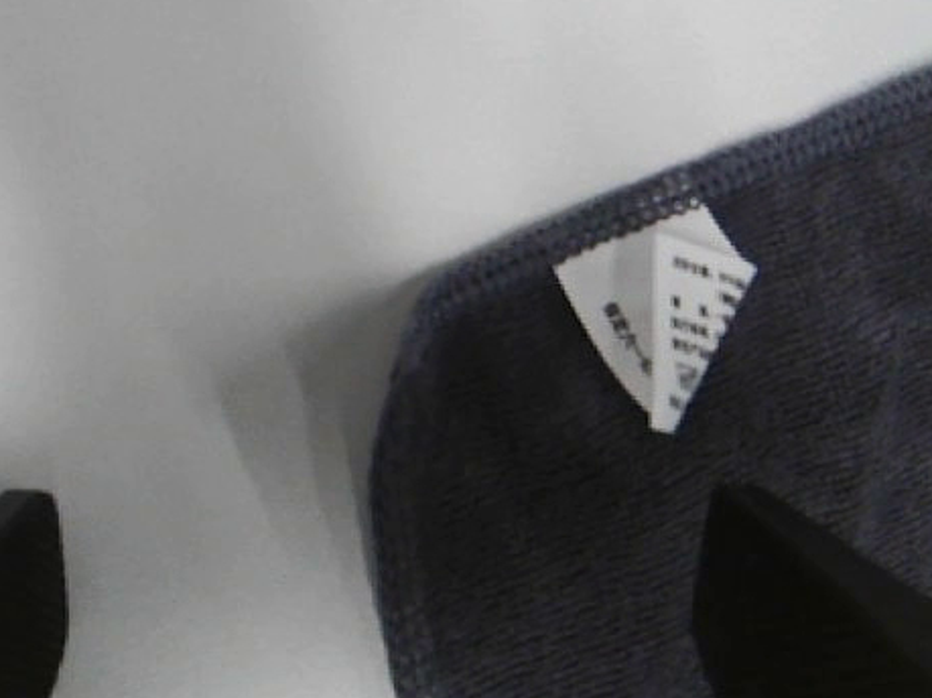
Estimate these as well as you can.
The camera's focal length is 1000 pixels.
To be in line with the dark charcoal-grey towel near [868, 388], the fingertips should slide 7.6 cm to the right.
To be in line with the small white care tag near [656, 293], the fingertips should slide 4.1 cm to the right.
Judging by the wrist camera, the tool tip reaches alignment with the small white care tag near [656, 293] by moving up.
